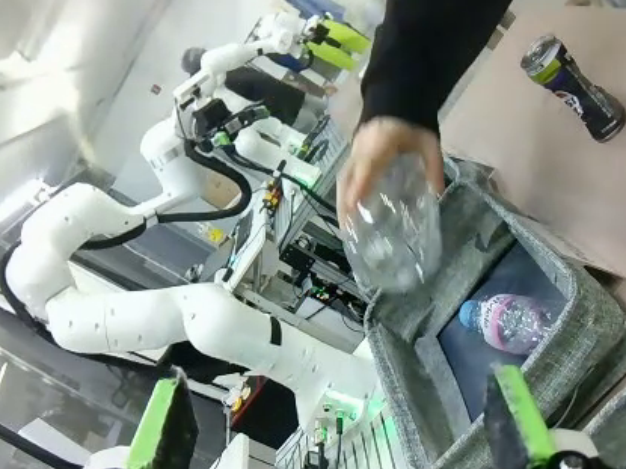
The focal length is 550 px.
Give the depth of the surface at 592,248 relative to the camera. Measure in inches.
Approx. 20.3 in
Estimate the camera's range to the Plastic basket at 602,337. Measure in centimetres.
Approx. 37.7 cm
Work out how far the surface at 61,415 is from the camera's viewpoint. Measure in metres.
Approx. 3.115 m
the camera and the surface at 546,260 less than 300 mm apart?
No
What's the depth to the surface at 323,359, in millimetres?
Approx. 1034 mm
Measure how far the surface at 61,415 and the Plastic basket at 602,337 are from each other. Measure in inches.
Approx. 136.4 in
